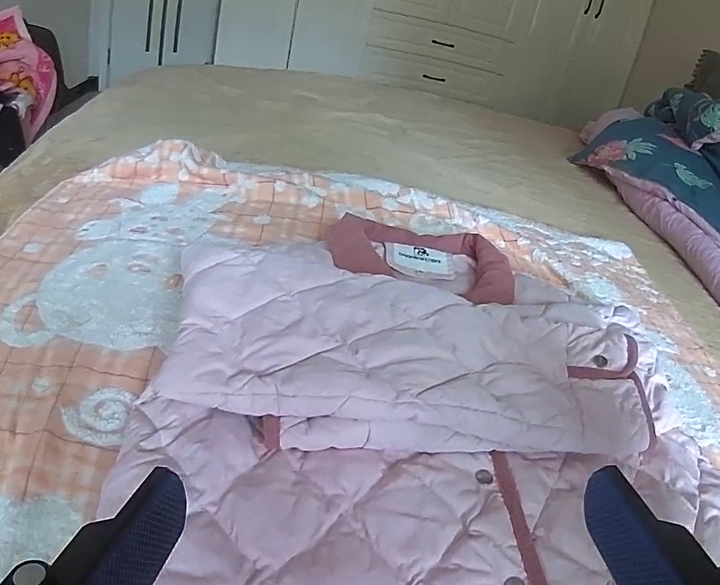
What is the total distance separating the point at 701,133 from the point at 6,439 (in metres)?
1.618

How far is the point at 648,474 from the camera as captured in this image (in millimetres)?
384

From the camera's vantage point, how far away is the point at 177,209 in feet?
2.156

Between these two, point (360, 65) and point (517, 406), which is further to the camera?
point (360, 65)

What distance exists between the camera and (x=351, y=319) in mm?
420

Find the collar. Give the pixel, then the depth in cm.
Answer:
(419,247), 63.4 cm

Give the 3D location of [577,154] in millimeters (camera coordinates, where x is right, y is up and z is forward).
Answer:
(674, 448, 1397)

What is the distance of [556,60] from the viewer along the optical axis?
2490 mm

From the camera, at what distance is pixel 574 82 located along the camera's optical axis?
2.570 meters

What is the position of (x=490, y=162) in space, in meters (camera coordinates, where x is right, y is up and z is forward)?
(0.316, 0.322, 1.150)

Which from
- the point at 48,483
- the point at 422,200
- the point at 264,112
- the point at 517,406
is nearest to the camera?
the point at 48,483

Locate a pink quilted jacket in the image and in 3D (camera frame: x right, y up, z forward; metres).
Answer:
[375,550], at (0.009, -0.169, 0.291)

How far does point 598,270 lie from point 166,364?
2.273 ft

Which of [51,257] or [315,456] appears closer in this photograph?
[315,456]

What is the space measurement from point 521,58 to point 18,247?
2717mm

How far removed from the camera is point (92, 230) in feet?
1.866

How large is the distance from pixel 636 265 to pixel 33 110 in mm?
2194

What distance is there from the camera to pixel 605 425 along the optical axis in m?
0.382

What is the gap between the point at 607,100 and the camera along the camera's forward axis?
2632 mm
